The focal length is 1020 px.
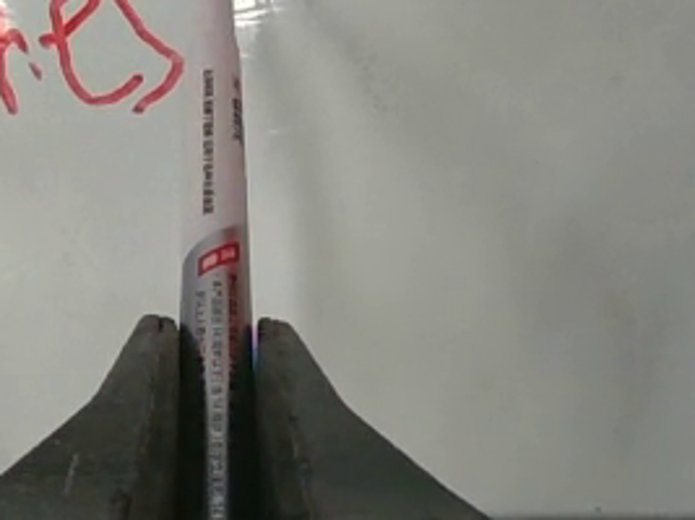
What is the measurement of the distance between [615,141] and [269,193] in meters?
0.08

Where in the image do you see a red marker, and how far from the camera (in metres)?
(212, 157), 0.158 metres

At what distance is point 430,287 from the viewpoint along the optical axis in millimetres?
249

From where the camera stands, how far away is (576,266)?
246mm

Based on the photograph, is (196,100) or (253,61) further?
(253,61)

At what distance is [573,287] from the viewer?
0.25 m

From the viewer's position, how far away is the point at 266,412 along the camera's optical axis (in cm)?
10.8

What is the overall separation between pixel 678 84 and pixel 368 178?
0.225 ft

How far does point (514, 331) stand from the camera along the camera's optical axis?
0.26 metres

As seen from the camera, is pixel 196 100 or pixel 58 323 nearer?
pixel 196 100

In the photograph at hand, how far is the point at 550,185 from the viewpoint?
0.773 feet

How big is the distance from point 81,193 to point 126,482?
16.1 cm

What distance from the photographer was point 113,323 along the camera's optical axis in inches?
10.11

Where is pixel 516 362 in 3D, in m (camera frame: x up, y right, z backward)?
(-0.025, 0.041, -0.260)

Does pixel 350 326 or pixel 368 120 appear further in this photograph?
pixel 350 326

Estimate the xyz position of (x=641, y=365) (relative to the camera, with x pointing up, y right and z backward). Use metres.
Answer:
(-0.025, 0.071, -0.259)

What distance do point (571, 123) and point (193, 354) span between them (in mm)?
124

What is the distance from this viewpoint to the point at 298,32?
0.22 metres
